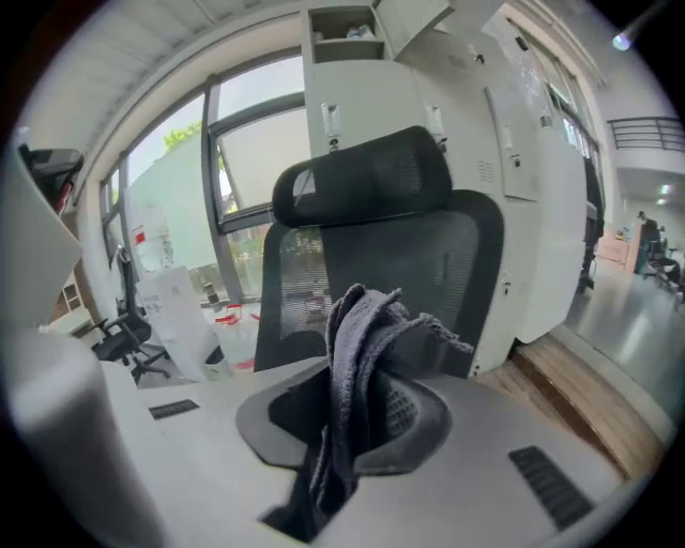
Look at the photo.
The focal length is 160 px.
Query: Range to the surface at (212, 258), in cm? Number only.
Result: 121.3
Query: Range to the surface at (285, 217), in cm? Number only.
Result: 34.9
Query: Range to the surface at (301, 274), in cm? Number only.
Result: 38.0
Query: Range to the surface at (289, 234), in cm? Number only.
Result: 40.3
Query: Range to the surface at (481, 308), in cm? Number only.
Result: 20.6
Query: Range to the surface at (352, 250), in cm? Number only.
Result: 32.7
